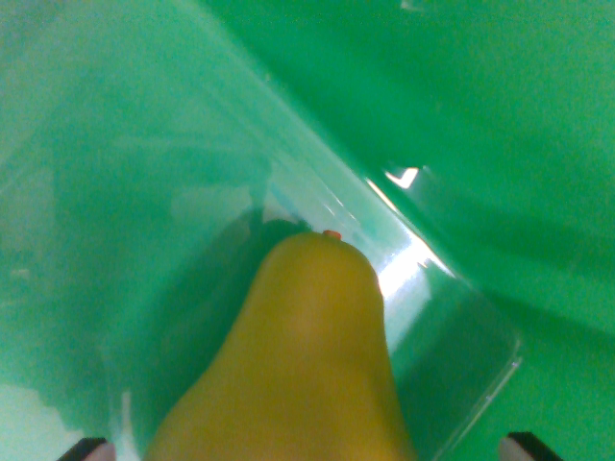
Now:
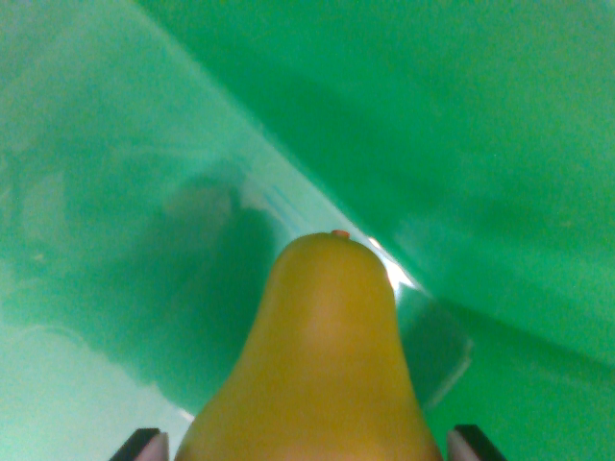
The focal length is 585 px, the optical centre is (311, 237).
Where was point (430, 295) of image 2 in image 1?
[470, 285]
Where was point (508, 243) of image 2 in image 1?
[597, 212]
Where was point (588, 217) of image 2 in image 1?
out of view
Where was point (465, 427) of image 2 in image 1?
on the gripper
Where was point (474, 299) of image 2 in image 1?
[529, 288]
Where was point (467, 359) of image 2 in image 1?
[515, 361]
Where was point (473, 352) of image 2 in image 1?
[522, 353]
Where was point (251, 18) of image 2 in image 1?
out of view
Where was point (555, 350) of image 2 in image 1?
out of view
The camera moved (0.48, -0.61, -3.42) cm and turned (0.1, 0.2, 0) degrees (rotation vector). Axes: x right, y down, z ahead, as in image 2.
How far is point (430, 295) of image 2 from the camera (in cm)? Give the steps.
In image 1: (470, 285)
Lens distortion: small
Corrected for the turn = (470, 285) rotated by (-0.1, -0.2, 0) degrees = (468, 286)
Shift in x = 468 - 430 = 38 px
Pixels from centre = 468 - 311 = 157 px
Depth = (focal length · move right - pixels from centre · move ahead) / shift = (585 · 0.48 - 157 · (-3.42)) / 38 = (280.8 - (-536.94)) / 38 = 817.74 / 38 = 21.5 cm
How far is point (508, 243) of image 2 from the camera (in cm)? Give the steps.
In image 1: (597, 212)
Lens distortion: small
Corrected for the turn = (597, 212) rotated by (-0.1, -0.2, 0) degrees = (594, 213)
Shift in x = 594 - 508 = 86 px
Pixels from centre = 594 - 311 = 283 px
Depth = (focal length · move right - pixels from centre · move ahead) / shift = (585 · 0.48 - 283 · (-3.42)) / 86 = (280.8 - (-967.86)) / 86 = 1248.66 / 86 = 14.5 cm
